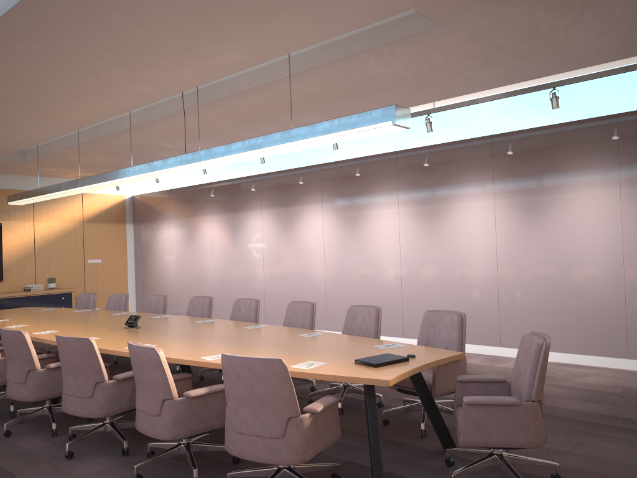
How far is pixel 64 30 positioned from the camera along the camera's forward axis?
372cm

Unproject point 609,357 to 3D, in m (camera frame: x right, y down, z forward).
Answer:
(3.51, 1.43, 6.66)

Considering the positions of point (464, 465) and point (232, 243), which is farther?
point (232, 243)

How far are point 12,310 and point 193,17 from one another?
23.1ft

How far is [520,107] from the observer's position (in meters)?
7.66

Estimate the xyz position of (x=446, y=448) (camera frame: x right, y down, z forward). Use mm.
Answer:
(963, 1569, 4136)

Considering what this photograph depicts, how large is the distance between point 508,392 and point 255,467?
6.19ft

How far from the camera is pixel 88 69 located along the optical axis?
4.50m

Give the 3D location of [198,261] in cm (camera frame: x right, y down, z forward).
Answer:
(-262, 49, 1200)

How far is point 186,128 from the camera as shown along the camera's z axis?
22.2 ft

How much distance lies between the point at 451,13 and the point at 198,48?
1.85 metres

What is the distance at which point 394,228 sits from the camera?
28.4 feet

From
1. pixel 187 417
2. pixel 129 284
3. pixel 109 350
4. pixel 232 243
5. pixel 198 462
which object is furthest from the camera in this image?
pixel 129 284

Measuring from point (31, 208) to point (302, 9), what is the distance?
10.4 metres

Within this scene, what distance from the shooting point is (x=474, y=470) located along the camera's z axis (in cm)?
352

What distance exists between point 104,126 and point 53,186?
1.11 metres

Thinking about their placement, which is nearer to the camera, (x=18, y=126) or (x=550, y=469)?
(x=550, y=469)

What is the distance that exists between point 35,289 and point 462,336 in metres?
9.67

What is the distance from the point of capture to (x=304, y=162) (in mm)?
10343

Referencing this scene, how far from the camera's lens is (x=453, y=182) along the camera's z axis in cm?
798

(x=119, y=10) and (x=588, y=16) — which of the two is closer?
(x=119, y=10)

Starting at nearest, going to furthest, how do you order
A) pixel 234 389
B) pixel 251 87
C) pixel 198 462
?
pixel 234 389
pixel 198 462
pixel 251 87

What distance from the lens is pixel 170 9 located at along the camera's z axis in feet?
11.3
